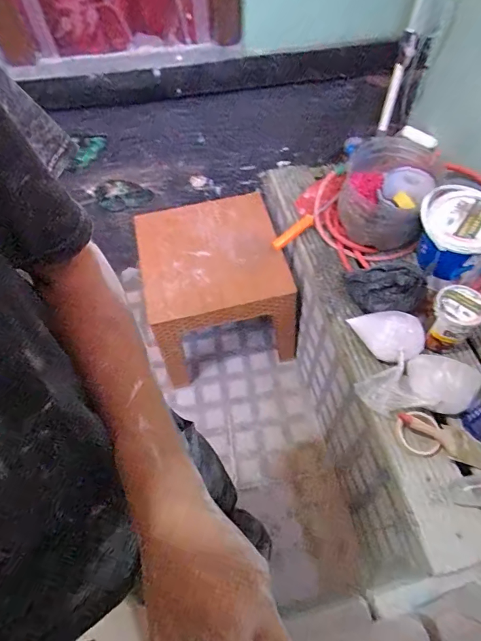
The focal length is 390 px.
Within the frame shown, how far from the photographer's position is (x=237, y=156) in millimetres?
1279

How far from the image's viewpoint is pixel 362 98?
115.1 cm

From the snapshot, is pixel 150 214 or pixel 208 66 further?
pixel 150 214

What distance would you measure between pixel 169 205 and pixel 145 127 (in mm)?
307

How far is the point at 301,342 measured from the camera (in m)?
1.495

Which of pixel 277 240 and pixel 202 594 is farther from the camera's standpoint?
pixel 277 240

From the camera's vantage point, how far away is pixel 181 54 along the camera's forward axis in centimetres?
98.1

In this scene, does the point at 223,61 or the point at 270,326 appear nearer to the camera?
the point at 223,61

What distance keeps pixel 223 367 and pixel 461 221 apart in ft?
3.224

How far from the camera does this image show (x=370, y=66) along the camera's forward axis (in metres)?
1.032

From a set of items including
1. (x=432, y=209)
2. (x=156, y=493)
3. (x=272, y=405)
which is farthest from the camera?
(x=272, y=405)

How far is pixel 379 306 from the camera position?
95.4 centimetres

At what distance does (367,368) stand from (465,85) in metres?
0.782

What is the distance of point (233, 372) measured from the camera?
1550 mm

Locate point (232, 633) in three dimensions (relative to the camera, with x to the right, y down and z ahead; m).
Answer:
(-0.004, 0.181, 0.231)

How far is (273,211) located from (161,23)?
1.903 ft

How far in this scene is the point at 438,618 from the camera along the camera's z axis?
1.637ft

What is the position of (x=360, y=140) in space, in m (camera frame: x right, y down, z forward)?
(0.367, -0.553, 1.188)

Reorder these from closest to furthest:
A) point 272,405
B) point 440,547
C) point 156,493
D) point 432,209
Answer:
point 156,493, point 440,547, point 432,209, point 272,405

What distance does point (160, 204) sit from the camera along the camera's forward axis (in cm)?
136.6

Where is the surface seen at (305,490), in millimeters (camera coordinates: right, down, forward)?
(212, 550, 1276)

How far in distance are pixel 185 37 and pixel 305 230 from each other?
0.586 metres

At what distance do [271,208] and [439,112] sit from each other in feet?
1.875
